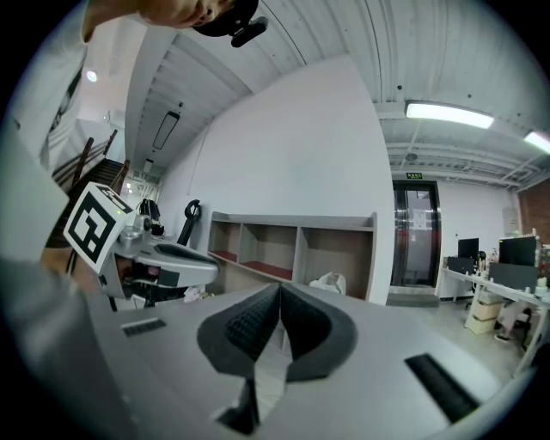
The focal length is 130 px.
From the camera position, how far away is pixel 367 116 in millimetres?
487

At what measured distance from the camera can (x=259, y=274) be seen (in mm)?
682

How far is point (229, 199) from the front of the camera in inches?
36.43

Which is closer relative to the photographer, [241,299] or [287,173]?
[241,299]

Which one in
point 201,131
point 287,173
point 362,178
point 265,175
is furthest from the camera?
point 201,131

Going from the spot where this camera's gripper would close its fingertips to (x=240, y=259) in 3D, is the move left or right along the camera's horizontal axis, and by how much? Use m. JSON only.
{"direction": "left", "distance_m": 0.180}

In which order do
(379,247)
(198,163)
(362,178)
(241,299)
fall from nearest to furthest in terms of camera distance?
(241,299)
(379,247)
(362,178)
(198,163)

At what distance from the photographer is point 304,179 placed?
0.625 meters

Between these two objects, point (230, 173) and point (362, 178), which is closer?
point (362, 178)

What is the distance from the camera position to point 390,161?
1847 millimetres

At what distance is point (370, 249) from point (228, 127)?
1671mm

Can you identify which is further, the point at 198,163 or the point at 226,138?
the point at 198,163

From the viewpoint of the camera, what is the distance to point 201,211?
115.8 cm

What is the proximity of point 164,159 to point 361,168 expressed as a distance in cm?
440.2

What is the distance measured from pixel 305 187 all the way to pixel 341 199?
0.182m

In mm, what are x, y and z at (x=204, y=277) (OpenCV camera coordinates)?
(-92, 73, 144)

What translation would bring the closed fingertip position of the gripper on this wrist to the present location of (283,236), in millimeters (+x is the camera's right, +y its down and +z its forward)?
(33, 35, 535)

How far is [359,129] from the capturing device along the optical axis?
50.5 cm

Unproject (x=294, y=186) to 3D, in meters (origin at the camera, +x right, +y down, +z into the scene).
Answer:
(0.083, -0.164, 0.648)

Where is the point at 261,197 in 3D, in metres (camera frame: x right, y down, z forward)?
(-0.096, -0.129, 0.755)

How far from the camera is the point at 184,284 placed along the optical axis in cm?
12.4

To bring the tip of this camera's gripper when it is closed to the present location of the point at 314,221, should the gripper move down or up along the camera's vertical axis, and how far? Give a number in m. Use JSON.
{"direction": "up", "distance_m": 0.043}

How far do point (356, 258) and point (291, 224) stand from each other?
286 mm

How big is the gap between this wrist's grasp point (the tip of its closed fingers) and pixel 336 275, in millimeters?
459

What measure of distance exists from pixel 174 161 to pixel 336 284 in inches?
160.76

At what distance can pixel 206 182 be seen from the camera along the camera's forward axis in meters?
1.210

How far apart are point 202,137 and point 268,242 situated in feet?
6.808
